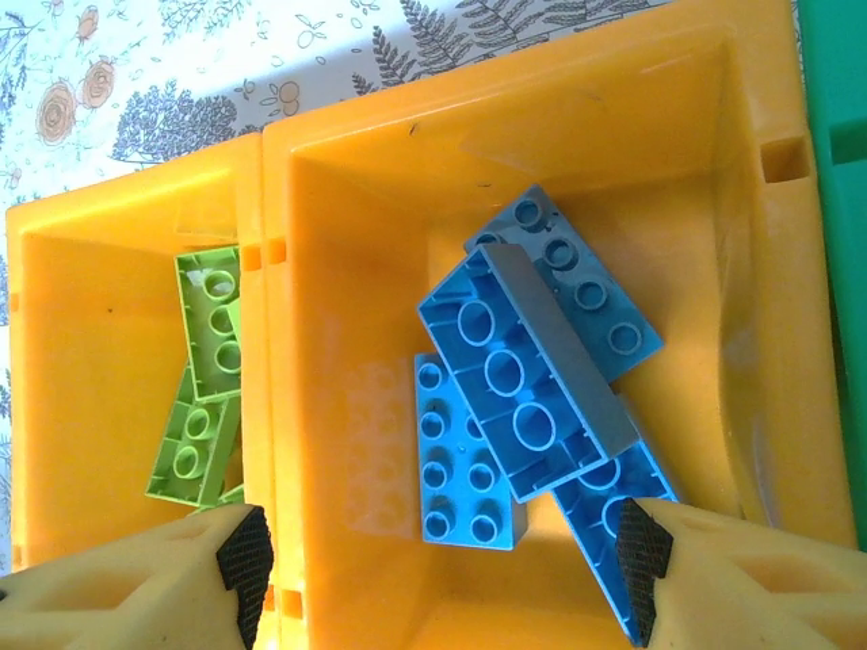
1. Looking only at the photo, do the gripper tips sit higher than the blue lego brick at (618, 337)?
No.
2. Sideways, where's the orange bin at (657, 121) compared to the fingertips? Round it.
Maybe 0.05 m to the right.
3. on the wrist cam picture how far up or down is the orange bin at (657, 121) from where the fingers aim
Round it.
Jog 0.06 m up.
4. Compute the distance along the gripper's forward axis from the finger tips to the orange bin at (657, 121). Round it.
It's 0.07 m.
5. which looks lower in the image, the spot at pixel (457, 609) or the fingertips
In the image, the spot at pixel (457, 609) appears lower than the fingertips.
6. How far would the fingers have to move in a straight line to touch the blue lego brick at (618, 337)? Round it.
Estimated at 0.09 m.
